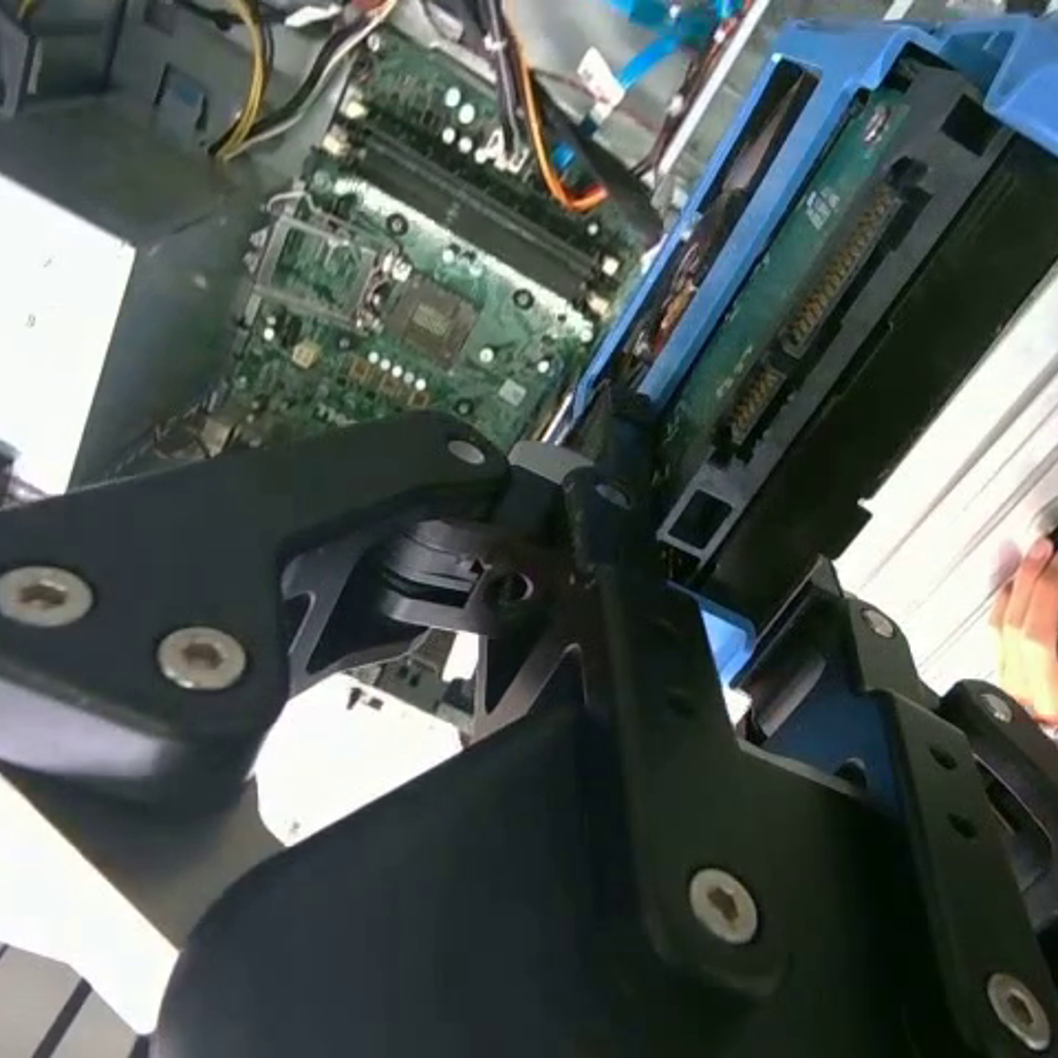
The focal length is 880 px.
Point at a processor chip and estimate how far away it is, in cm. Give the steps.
Pixel: (428, 318)
Endpoints: (397, 298), (465, 338)
Span in the image = sqrt((465 - 397)^2 + (338 - 298)^2) = 79 px
Physical span: about 4.2 cm
Depth = focal length * physical span / span in the image = 880 * 4.2 / 79 = 46.8 cm
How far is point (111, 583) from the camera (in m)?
0.068
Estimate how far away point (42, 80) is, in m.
0.375
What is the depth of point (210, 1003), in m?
0.051
